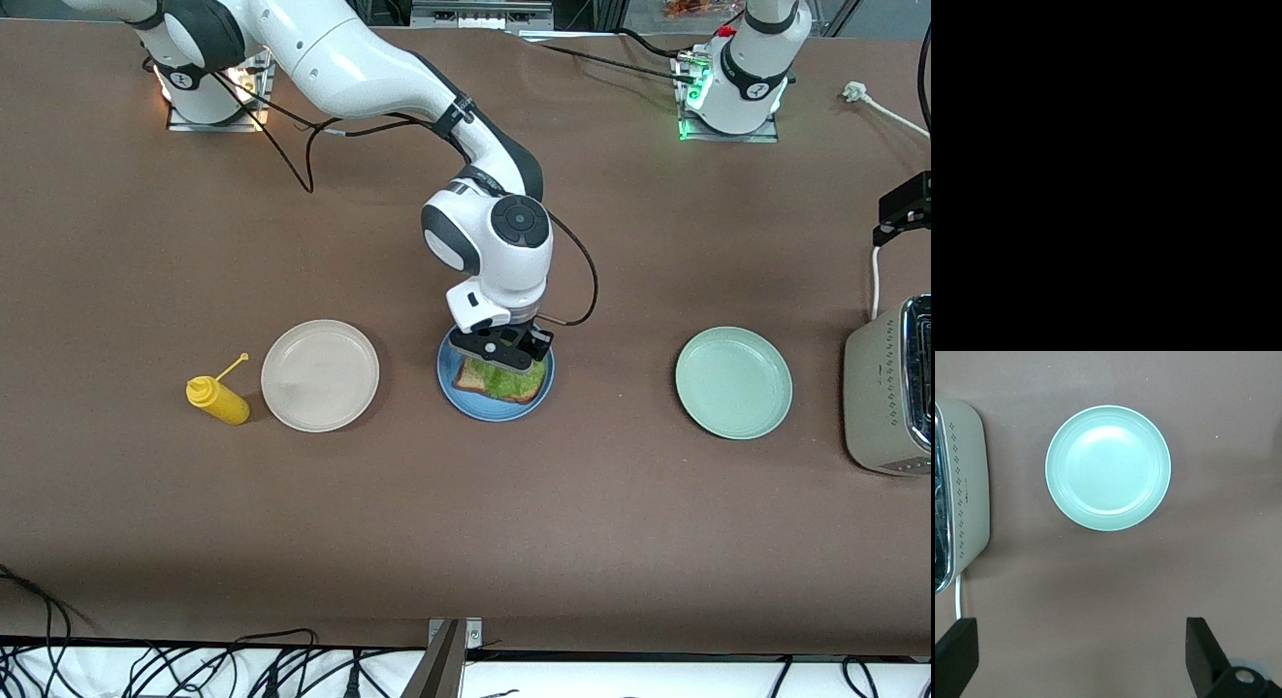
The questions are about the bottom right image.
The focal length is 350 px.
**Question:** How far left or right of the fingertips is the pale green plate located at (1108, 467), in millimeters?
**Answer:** Right by 15 mm

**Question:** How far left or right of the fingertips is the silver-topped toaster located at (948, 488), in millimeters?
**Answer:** Left by 169 mm

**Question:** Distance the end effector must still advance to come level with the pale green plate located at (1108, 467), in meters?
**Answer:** Approximately 0.419 m

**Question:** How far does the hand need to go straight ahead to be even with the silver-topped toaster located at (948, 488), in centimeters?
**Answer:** Approximately 24.1 cm

